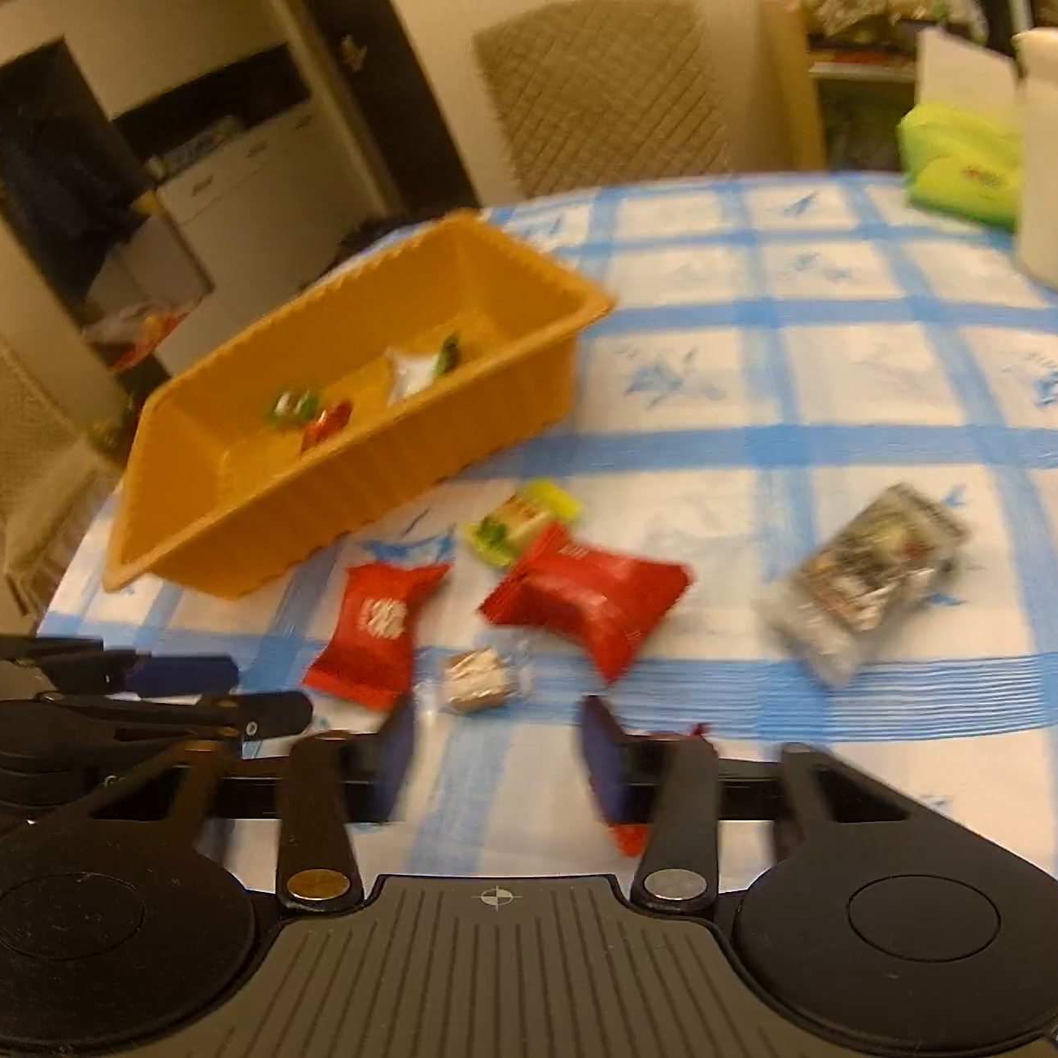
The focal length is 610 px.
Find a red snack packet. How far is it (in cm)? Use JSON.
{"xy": [368, 659], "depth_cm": 22.8}
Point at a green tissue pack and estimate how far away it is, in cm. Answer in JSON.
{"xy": [933, 141], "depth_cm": 28.8}
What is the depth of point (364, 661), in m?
0.23
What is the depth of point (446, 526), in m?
0.29
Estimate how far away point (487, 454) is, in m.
0.30
